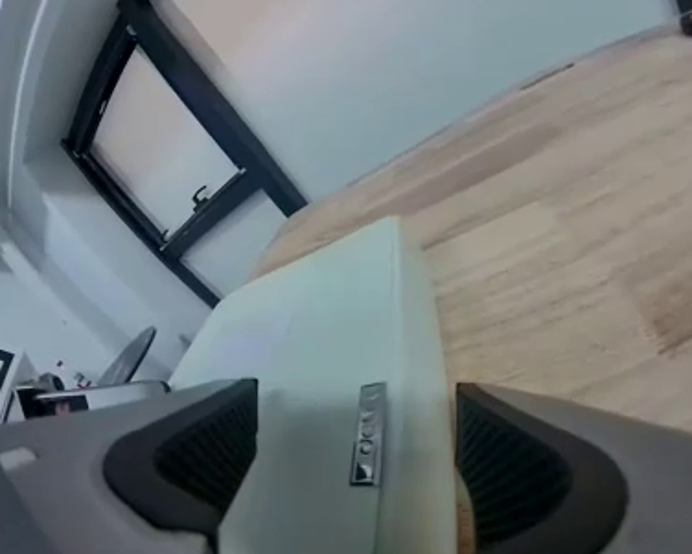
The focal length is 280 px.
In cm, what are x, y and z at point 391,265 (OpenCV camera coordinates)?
(2.1, -0.5, 12.8)

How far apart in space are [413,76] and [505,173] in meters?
0.671

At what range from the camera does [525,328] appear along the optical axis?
13.5 cm

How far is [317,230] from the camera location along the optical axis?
18.80 inches

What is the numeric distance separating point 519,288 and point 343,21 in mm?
898

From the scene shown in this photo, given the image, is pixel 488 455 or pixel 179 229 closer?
pixel 488 455

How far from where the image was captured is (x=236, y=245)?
128.7cm

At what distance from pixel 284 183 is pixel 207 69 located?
20.30 inches

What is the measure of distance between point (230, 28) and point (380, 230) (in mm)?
1034

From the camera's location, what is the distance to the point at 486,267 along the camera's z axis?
0.600ft

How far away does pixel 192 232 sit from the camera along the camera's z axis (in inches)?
50.40

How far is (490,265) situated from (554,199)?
7.9cm

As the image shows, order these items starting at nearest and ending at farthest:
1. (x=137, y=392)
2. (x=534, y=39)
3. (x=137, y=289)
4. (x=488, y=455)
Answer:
(x=488, y=455), (x=137, y=392), (x=534, y=39), (x=137, y=289)

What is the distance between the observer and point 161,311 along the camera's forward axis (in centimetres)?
135.5

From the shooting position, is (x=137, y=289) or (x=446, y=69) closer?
(x=446, y=69)

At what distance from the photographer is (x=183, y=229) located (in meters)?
1.270

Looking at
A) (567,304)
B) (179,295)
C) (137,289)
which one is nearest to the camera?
(567,304)

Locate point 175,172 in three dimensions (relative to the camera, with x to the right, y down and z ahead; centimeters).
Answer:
(-78.3, -46.4, 111.0)

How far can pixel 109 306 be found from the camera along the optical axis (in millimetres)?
1465

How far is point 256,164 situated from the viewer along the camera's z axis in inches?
36.13

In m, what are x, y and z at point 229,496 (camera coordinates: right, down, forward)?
(-0.037, 0.070, 0.073)

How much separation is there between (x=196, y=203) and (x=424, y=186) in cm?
120.0

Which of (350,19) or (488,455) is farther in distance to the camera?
(350,19)
